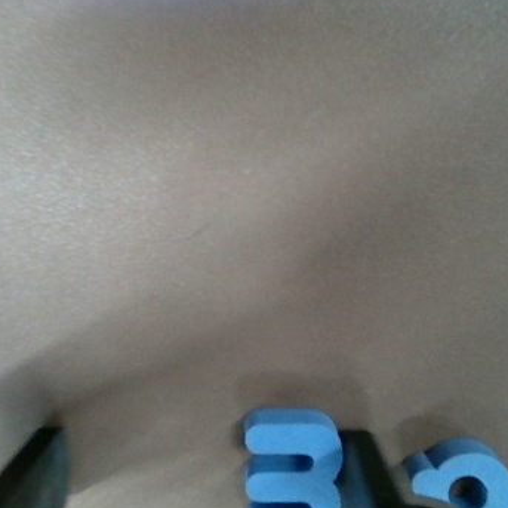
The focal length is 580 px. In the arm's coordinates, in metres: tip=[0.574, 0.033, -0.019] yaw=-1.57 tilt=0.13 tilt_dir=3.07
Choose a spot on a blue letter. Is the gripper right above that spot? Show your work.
Blue letter: pixel (289, 495)
Going straight down, the gripper lands at: (205, 466)
Offset right in the image ≈ 0.023 m
Offset up in the image ≈ 0.003 m
Image right, in the arm's axes = (cos(yaw), sin(yaw)) = (cos(-1.57), sin(-1.57)) = (0.001, -1.000)
Image up, in the arm's axes = (-sin(yaw), cos(yaw)) = (1.000, 0.001)
Move = offset right * image right + offset up * image up = 0.023 * (0.001, -1.000) + 0.003 * (1.000, 0.001) = (0.003, -0.023) m
Target = tip + move = (0.574, 0.033) + (0.003, -0.023) = (0.577, 0.010) m
Distance to move = sqrt(0.003^2 + (-0.023)^2) = 0.023 m
Lined up (within 0.02 m)? 0.023 >= 0.02, so no
